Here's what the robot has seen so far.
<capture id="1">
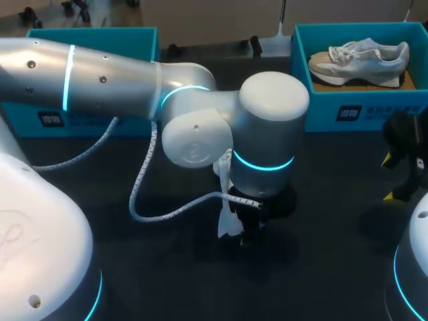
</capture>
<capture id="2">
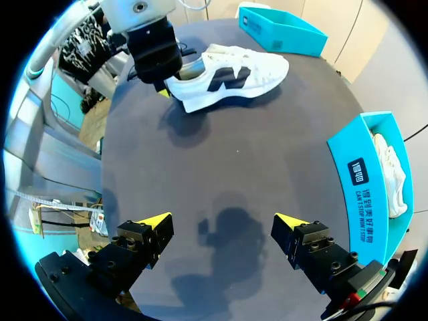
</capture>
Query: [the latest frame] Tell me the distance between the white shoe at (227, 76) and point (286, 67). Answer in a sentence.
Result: The distance separating the white shoe at (227, 76) and point (286, 67) is roughly 15.4 centimeters.
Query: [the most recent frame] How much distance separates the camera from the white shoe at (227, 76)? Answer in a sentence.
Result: In camera coordinates, the white shoe at (227, 76) has a depth of 25.9 centimeters.
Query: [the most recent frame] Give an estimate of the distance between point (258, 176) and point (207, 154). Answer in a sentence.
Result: A straight line from point (258, 176) to point (207, 154) would be 11.8 centimeters long.
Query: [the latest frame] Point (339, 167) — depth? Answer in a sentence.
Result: The camera is separated from point (339, 167) by 26.8 centimeters.
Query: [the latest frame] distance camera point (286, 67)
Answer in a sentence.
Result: Point (286, 67) appears at a camera distance of 26.1 centimeters.
